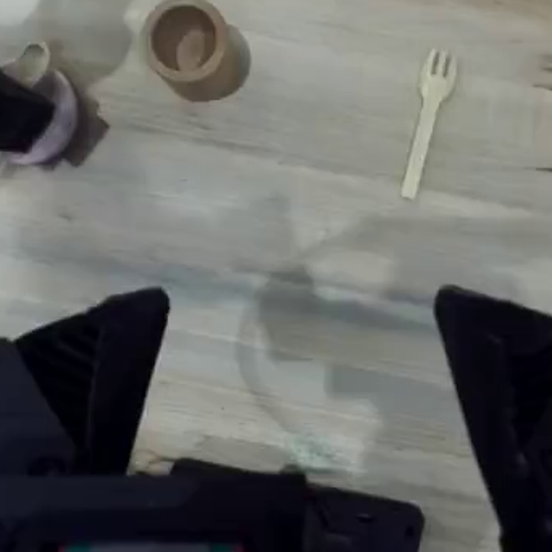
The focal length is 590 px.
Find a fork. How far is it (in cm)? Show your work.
Location: (439, 66)
Edge pixels: (413, 198), (443, 51)
Span in pixels = sqrt((443 - 413)^2 + (198 - 51)^2) = 150 px
Actual span: about 11.2 cm
Distance = focal length * actual span / span in pixels = 590 * 11.2 / 150 = 44.1 cm
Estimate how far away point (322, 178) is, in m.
0.452
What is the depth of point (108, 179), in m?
0.456
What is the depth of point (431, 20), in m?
0.444
